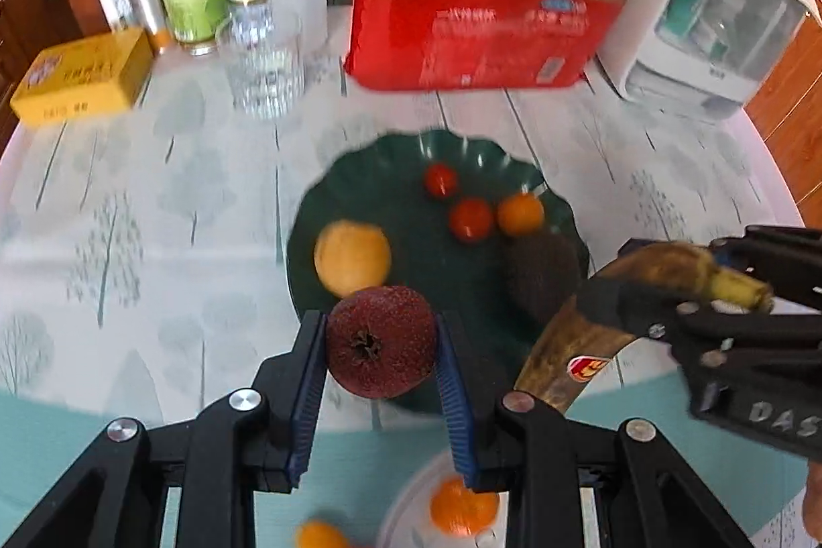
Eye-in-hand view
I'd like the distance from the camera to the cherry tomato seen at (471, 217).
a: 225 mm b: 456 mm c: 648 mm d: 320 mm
d
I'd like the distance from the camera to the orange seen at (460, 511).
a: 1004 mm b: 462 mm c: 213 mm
c
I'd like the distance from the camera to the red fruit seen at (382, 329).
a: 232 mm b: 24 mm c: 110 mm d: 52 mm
c
